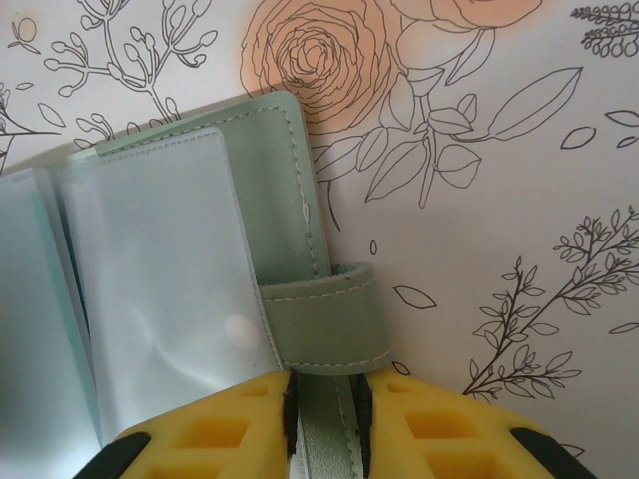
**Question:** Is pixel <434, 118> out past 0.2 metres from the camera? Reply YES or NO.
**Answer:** NO

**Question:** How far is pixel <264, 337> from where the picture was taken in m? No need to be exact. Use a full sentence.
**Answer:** The camera sees pixel <264, 337> at a depth of 0.09 metres.

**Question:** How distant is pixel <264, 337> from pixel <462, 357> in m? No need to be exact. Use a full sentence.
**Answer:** The estimated distance from pixel <264, 337> to pixel <462, 357> is 0.05 metres.

